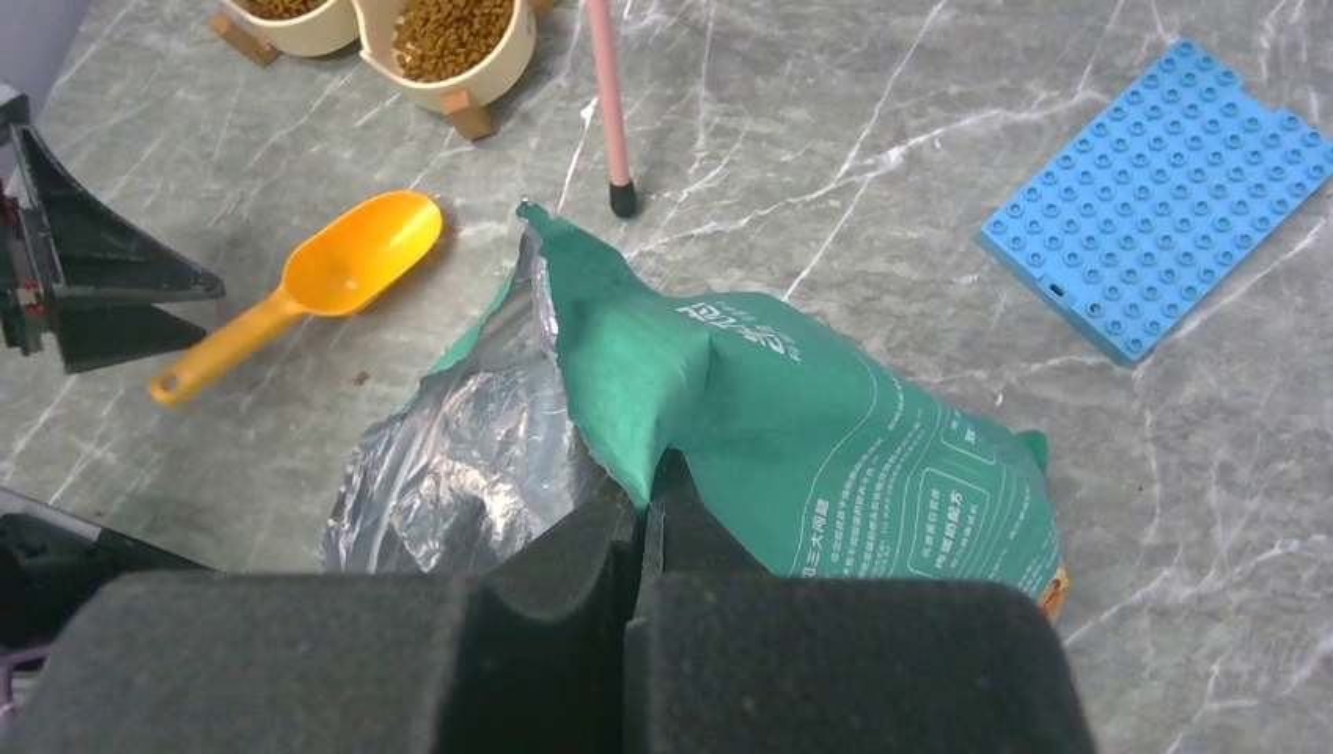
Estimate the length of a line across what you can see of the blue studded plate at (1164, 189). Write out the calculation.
Real span ≈ 18.7 cm
Opposite edges: (1051, 302), (1259, 102)
Span in pixels = sqrt((1259 - 1051)^2 + (302 - 102)^2) = 289 px
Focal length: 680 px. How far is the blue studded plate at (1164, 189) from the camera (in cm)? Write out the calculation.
Distance = focal length * real span / span in pixels = 680 * 18.7 / 289 = 44.0 cm
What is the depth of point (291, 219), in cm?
55.2
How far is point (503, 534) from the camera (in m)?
0.14
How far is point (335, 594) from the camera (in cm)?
3.3
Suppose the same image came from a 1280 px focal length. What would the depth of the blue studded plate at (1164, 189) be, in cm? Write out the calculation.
Distance = focal length * real span / span in pixels = 1280 * 18.7 / 289 = 82.8 cm
